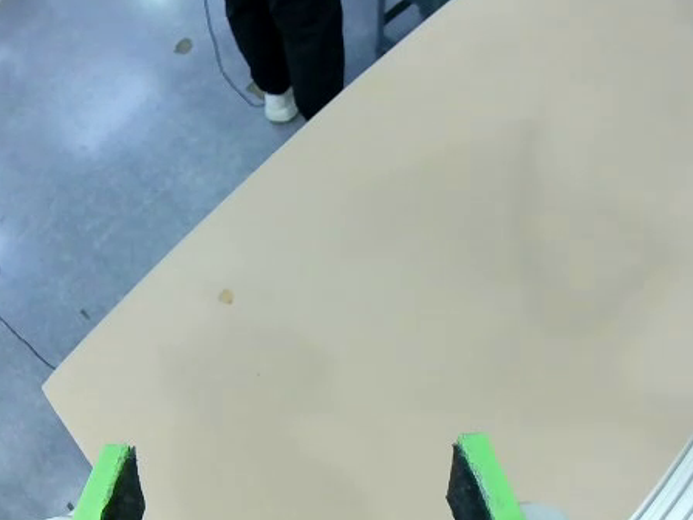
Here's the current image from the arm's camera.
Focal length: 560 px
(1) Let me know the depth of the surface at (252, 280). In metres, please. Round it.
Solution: Around 0.65 m.
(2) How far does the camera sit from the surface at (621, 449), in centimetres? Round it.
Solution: Close to 52 cm.
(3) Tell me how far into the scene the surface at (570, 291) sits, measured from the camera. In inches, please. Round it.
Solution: 23 in.
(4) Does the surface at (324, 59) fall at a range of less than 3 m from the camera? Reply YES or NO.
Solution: YES
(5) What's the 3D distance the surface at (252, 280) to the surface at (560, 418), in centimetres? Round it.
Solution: Around 38 cm.
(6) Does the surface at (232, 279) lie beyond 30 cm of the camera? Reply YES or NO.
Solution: YES
